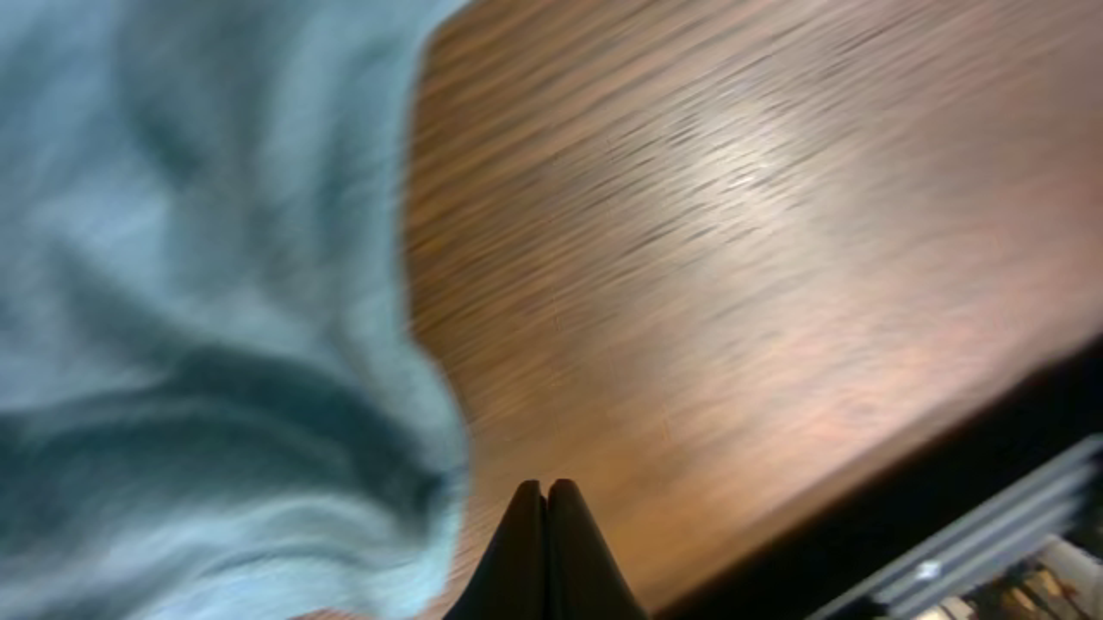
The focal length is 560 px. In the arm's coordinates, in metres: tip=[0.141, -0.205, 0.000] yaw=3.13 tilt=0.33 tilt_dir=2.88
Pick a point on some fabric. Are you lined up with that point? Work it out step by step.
Fabric: pixel (235, 446)
Where the gripper would land: (523, 445)
Gap right in the image ≈ -0.046 m
Gap up in the image ≈ 0.014 m
Image right, in the arm's axes = (cos(yaw), sin(yaw)) = (cos(3.13), sin(3.13)) = (-1.000, 0.012)
Image up, in the arm's axes = (-sin(yaw), cos(yaw)) = (-0.012, -1.000)
Move = gap right * image right + gap up * image up = -0.046 * (-1.000, 0.012) + 0.014 * (-0.012, -1.000) = (0.046, -0.015) m
New position = tip + move = (0.141, -0.205) + (0.046, -0.015) = (0.187, -0.220) m
Length of the move = sqrt(0.046^2 + (-0.015)^2) = 0.048 m
Lined up (within 0.02 m)? 0.048 >= 0.02, so no
